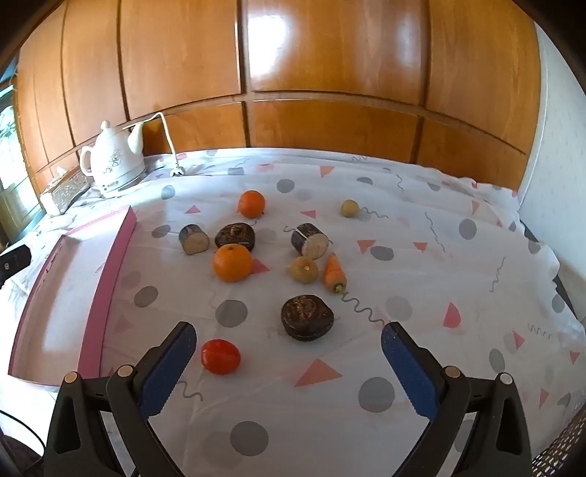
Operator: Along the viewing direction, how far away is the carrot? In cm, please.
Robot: 21.3 cm
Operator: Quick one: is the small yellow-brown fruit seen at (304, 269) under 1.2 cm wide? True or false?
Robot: false
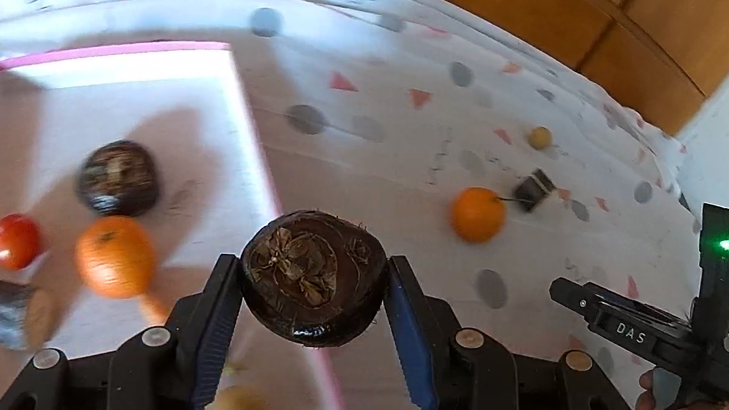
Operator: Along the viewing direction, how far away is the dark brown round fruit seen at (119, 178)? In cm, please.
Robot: 18.0 cm
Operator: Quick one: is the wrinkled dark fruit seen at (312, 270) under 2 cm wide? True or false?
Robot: false
